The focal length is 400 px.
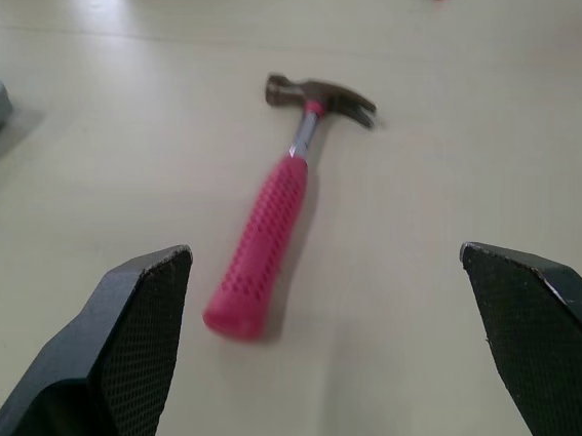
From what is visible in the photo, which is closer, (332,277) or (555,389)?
(555,389)

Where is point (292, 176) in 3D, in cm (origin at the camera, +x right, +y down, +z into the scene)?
(0.1, -2.1, 20.9)

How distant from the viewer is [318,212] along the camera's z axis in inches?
8.63

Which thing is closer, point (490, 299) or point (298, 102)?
point (490, 299)

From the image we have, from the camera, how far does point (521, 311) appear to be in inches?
3.01

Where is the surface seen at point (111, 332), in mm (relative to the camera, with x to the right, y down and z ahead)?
(-27, 17, 60)

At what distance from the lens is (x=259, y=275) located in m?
0.17

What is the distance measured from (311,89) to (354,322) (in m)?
0.16

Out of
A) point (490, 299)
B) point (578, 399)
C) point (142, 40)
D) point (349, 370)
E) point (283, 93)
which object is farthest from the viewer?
point (142, 40)

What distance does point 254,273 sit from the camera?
0.17 metres

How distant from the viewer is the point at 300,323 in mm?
177

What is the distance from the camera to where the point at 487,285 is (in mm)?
91

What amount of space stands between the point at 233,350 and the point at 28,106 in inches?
9.47

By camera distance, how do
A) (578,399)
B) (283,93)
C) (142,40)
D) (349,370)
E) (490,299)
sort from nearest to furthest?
(578,399) → (490,299) → (349,370) → (283,93) → (142,40)

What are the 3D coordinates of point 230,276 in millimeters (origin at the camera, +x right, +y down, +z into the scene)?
(-26, 25, 171)

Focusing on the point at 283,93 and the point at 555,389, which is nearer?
the point at 555,389

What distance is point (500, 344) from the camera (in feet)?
0.28

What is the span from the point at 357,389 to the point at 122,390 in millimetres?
115

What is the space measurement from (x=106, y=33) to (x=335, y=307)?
1.074ft

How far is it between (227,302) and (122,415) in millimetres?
100

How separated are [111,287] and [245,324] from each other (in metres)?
0.10

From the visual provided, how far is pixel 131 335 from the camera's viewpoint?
6.5 centimetres

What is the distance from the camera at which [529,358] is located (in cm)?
7.4
